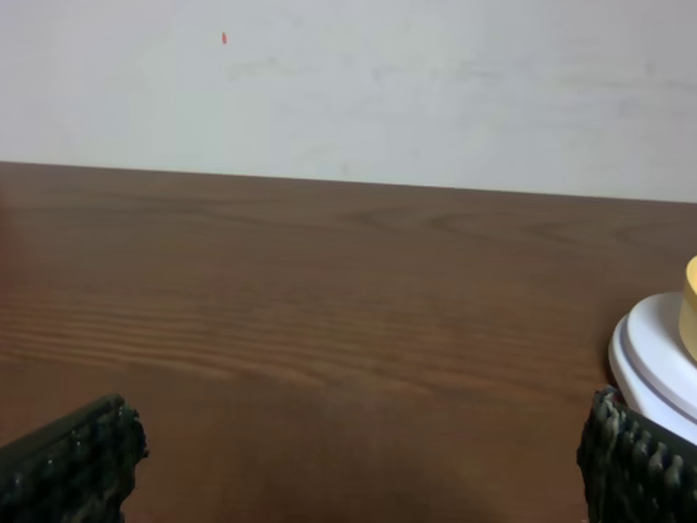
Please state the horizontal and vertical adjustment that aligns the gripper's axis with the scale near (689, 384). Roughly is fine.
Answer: Right 19 centimetres; down 12 centimetres
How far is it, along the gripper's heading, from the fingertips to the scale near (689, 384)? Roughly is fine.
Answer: Around 15 centimetres
